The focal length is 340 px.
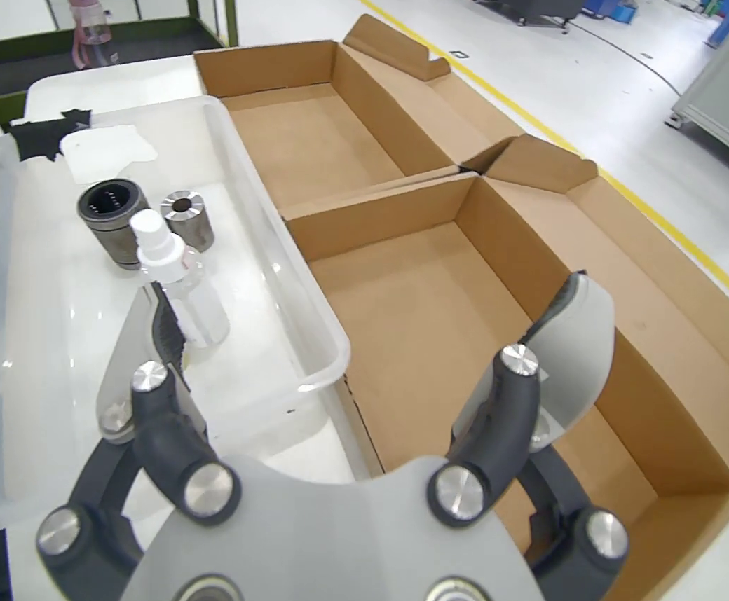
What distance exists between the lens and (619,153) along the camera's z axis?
176.0cm

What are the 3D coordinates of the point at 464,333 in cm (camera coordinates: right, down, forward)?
(9.4, 3.1, 32.9)

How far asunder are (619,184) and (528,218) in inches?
68.13

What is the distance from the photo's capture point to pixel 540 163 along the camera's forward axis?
38.2 cm

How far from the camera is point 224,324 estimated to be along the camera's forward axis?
28.3 centimetres

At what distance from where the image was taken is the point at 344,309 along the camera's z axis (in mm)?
322

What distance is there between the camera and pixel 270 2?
214.5cm

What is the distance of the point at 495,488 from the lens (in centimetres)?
6.8

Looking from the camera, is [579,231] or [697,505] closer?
[697,505]

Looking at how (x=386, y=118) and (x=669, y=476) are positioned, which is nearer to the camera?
(x=669, y=476)

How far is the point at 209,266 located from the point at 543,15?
13.039 ft

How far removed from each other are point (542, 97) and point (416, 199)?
89.85 inches

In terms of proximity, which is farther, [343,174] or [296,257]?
[343,174]

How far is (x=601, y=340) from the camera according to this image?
8.5 cm

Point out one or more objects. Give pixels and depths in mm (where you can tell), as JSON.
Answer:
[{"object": "bearing", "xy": [108, 211]}, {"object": "tray", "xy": [277, 233], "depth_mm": 234}]

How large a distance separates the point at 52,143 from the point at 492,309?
0.44 m

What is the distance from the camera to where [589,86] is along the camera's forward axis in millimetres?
2220

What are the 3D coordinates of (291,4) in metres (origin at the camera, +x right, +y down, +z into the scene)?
(-0.547, -2.191, 2.171)
